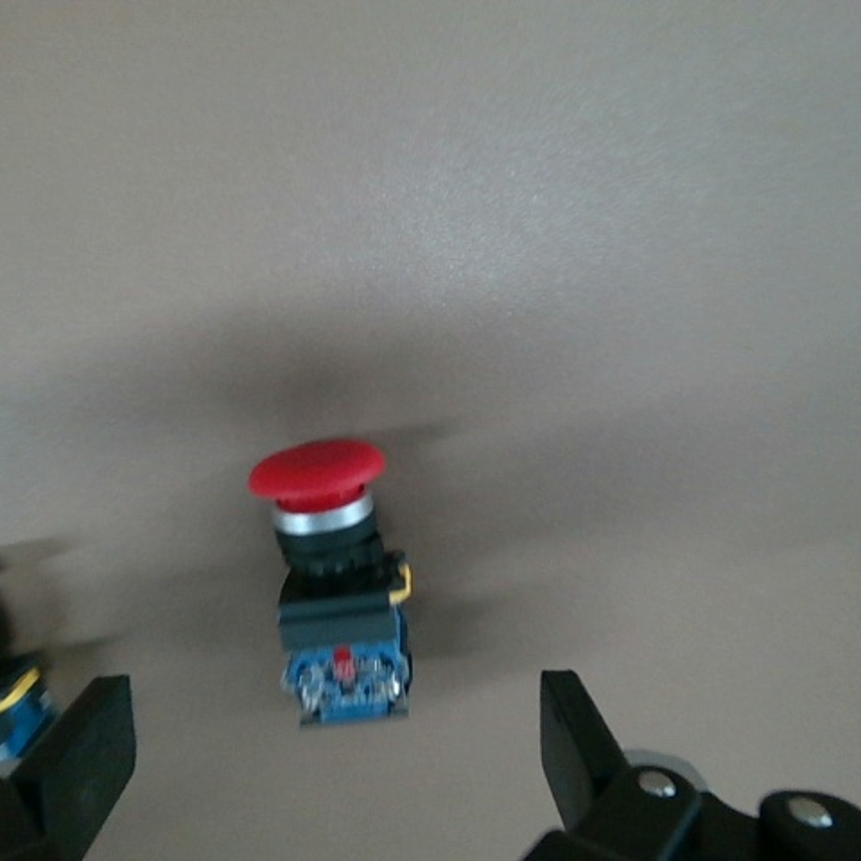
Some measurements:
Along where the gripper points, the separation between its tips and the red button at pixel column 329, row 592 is 3.0 cm.
